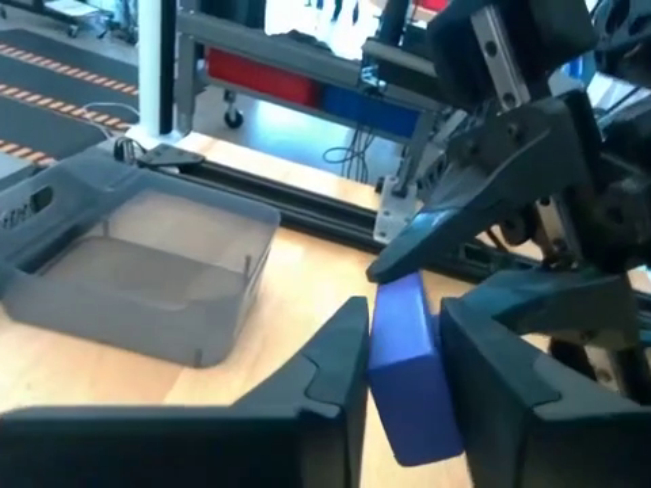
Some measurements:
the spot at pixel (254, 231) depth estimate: 42 cm
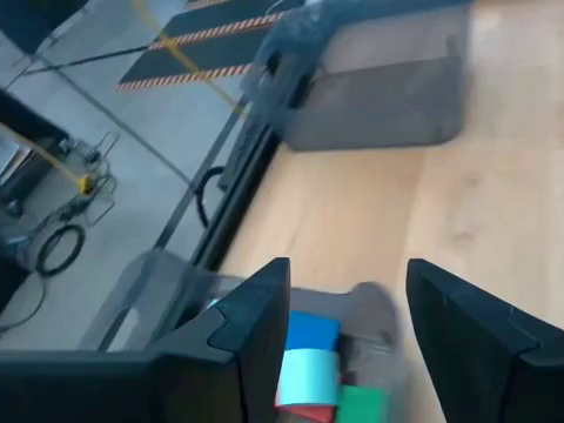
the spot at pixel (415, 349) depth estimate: 24 cm
